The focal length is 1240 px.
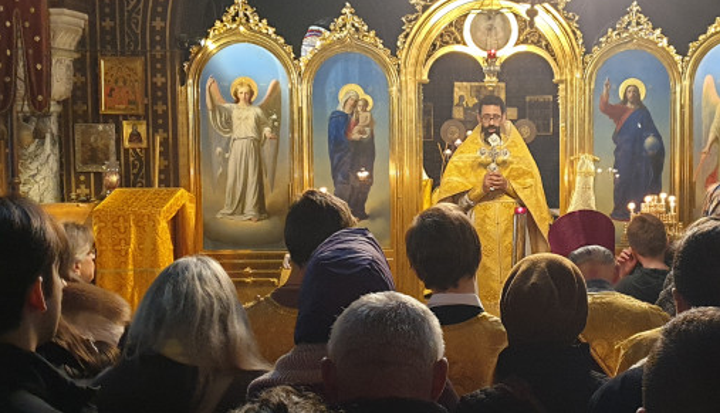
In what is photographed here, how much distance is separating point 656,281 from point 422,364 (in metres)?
2.84

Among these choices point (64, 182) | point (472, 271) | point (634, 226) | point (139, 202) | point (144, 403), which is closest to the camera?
point (144, 403)

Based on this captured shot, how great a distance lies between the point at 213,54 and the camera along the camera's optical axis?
1156cm

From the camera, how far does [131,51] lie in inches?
443

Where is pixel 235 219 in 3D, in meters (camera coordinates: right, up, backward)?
(-1.14, -0.12, -11.58)

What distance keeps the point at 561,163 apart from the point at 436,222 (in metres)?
7.95

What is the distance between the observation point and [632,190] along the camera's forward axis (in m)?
11.5

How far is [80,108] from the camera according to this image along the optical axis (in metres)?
11.2

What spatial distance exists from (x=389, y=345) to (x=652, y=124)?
9.49 metres

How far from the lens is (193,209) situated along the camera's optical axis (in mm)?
10779

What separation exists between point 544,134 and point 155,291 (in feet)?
30.3

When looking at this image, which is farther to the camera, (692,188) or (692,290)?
(692,188)

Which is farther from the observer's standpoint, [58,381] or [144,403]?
[144,403]

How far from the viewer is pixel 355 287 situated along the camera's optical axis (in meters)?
3.29

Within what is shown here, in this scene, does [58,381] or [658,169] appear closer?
[58,381]

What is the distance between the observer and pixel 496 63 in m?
11.7

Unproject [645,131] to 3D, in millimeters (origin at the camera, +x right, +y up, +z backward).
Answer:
(2673, 709, -11445)

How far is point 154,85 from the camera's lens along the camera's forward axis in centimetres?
1127

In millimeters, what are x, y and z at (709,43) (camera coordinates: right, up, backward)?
(3227, 1516, -11242)

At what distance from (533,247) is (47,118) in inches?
172

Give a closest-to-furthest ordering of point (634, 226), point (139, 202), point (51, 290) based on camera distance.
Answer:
point (51, 290), point (634, 226), point (139, 202)

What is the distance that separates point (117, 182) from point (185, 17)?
5.52ft

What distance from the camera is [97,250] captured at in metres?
8.07
